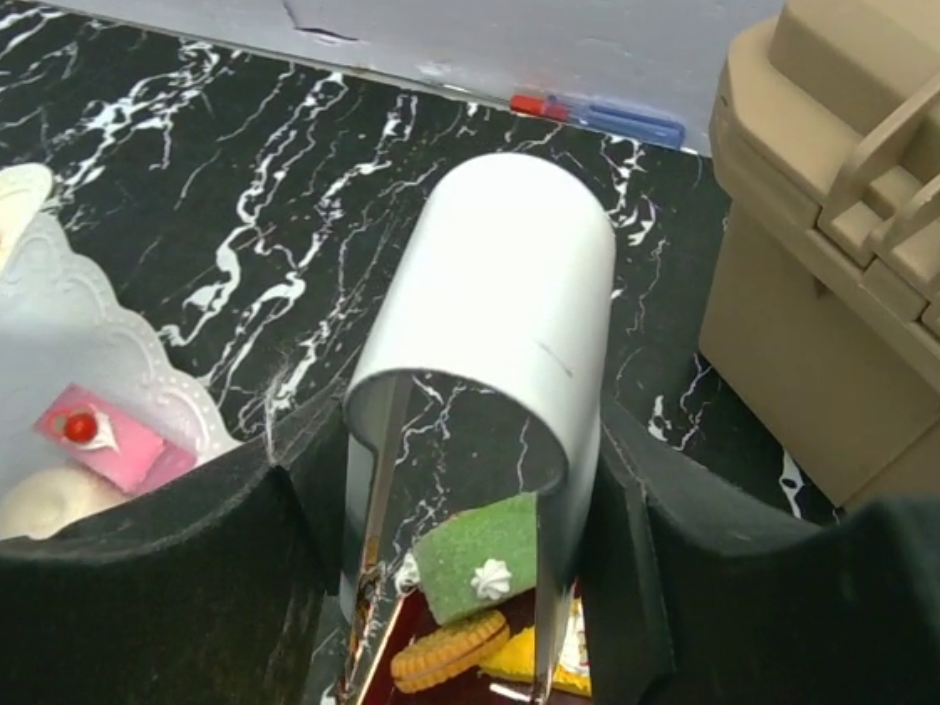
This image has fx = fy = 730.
sideways move to the orange biscuit at (451, 650):
Left: 10 millimetres
